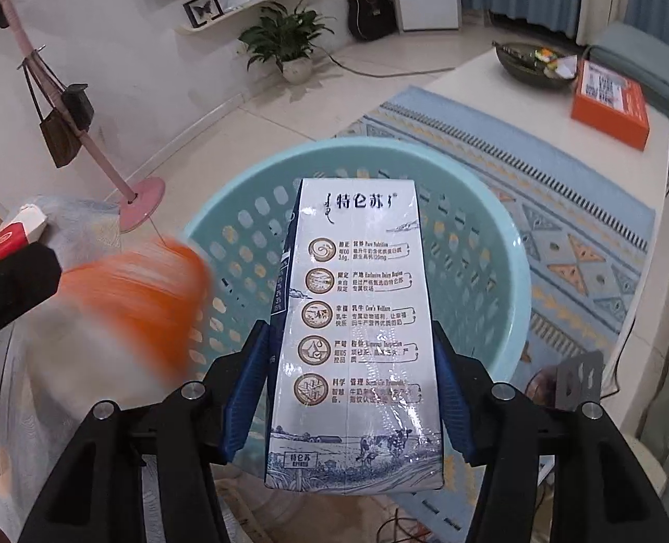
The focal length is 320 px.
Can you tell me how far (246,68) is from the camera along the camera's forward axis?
158.7 centimetres

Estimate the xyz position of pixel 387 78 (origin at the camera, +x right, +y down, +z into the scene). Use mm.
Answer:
(286, -1063, 1533)

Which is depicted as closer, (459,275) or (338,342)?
(338,342)

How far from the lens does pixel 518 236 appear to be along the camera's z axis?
0.183 meters

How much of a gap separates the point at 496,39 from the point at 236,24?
1.783 m

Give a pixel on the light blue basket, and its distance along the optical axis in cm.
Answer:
(496, 236), 19.2 cm

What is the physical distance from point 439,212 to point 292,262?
0.576 feet

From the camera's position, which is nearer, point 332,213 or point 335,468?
point 335,468

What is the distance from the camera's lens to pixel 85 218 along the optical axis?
0.192 metres

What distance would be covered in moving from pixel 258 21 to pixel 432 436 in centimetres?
206.7

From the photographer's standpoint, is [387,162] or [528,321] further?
[387,162]

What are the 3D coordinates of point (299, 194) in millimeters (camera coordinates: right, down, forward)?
(-16, -35, 143)

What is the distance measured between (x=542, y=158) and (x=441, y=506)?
63.8 centimetres

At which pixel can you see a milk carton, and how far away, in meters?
[353, 330], 0.113 meters

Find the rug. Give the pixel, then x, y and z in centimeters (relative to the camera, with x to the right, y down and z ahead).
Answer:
[585,226], at (43.7, -7.2, 43.2)

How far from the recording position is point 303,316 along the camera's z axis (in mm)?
116

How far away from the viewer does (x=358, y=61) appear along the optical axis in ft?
5.620

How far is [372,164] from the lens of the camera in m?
0.271

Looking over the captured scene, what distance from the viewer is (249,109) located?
1652mm

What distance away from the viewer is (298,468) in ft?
0.292
